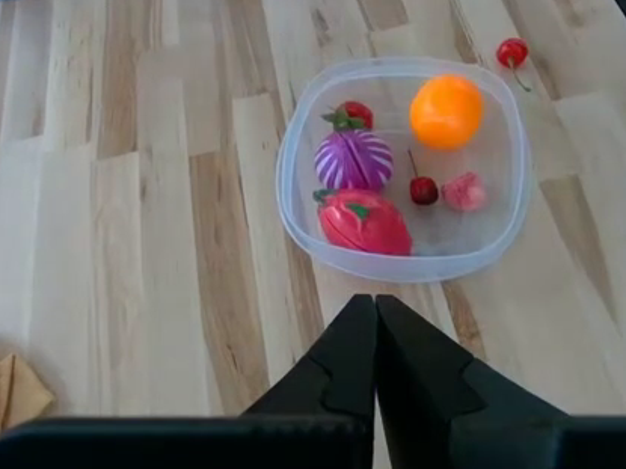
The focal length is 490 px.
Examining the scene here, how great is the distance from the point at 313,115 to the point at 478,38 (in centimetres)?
16.5

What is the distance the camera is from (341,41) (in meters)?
0.450

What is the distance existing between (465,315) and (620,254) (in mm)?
120

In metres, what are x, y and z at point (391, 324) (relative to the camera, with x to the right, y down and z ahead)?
(0.014, 0.016, 0.088)

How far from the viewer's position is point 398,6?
0.457m

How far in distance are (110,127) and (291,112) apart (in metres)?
0.166

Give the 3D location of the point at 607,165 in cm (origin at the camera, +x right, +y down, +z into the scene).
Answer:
(22.5, -5.3, 36.0)

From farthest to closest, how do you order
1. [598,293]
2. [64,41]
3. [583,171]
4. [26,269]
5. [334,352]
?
1. [64,41]
2. [26,269]
3. [583,171]
4. [598,293]
5. [334,352]

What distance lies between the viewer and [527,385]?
0.308m

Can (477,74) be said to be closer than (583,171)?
No

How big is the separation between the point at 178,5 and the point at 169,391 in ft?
1.241

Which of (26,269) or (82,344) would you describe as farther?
(26,269)

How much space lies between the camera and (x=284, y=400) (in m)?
0.062

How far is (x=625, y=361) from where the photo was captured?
30.5cm

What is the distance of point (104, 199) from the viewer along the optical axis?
41.7 cm

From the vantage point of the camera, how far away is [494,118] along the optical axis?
0.392 m

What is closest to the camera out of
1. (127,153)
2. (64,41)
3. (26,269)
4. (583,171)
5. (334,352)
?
(334,352)

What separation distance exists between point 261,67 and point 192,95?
0.068 meters

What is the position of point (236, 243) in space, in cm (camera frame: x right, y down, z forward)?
(-5.9, 0.7, 38.2)

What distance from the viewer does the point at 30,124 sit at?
18.28 inches

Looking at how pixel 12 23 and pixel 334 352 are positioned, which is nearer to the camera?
pixel 334 352

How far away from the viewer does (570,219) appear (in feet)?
1.141

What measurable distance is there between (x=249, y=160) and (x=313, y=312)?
5.61 inches
